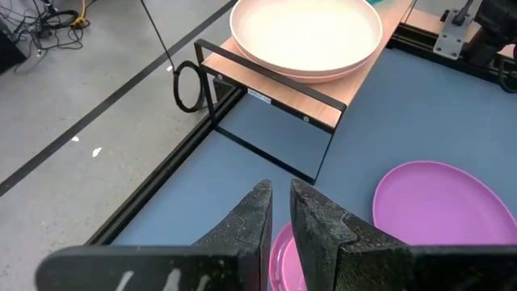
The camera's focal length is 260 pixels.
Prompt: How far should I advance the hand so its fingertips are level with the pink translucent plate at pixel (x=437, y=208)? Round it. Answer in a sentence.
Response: For the fingertips to be even with the pink translucent plate at pixel (x=437, y=208), the arm must advance 24 centimeters.

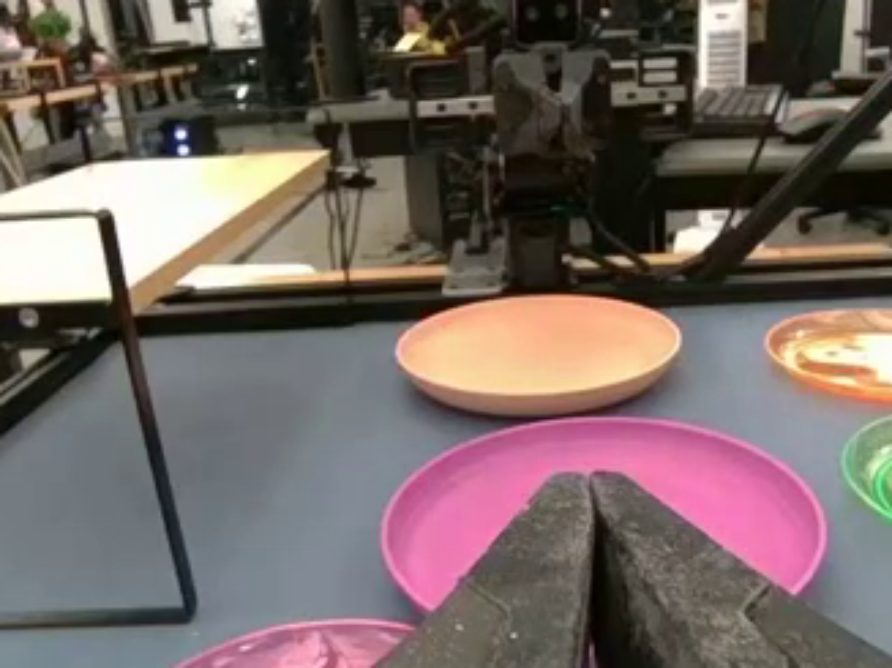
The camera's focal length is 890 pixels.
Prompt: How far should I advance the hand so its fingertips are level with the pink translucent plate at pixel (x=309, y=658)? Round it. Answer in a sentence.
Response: For the fingertips to be even with the pink translucent plate at pixel (x=309, y=658), the arm must advance 19 centimeters.

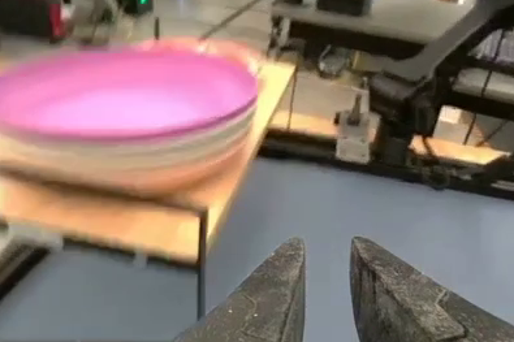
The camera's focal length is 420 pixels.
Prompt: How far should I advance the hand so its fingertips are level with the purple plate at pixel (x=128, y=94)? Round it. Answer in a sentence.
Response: For the fingertips to be even with the purple plate at pixel (x=128, y=94), the arm must advance 27 centimeters.

